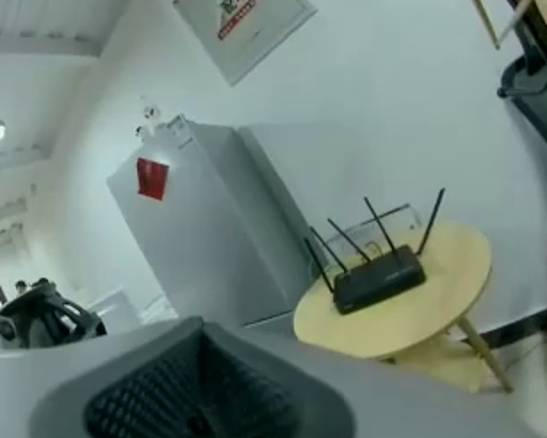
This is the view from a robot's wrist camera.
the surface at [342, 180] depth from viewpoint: 108.1 cm.
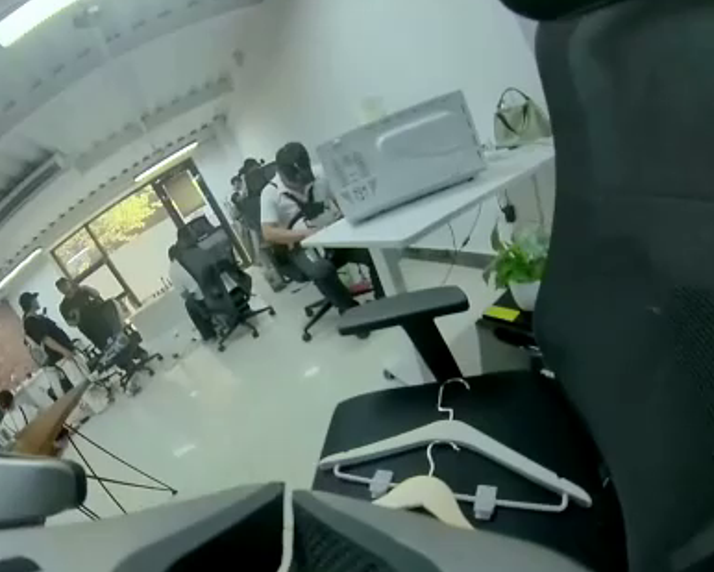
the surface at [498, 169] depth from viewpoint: 85.9 cm.
